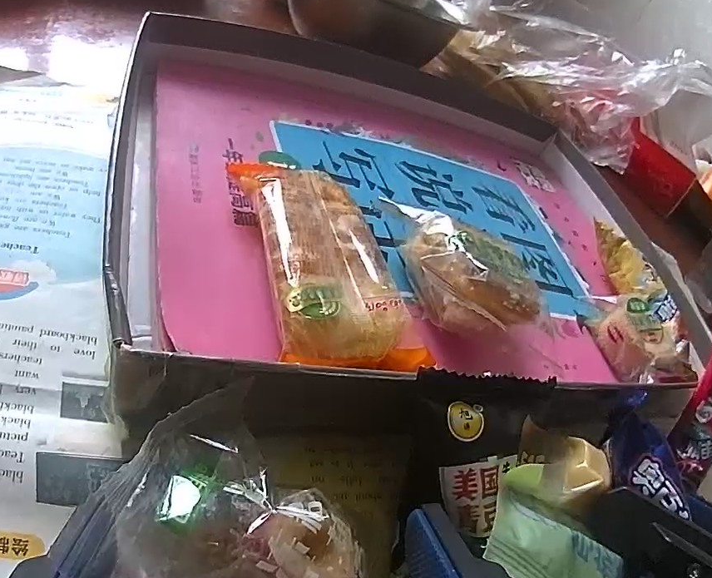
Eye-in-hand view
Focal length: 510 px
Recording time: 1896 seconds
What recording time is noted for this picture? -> The noted recording time is 1896 seconds.
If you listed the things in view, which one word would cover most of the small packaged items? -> Snacks
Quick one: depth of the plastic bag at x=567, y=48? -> Somewhere near 38.8 centimeters.
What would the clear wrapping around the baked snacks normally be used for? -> It is normally used to keep food fresh and clean.
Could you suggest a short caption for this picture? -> Wrapped snacks in and around an open box
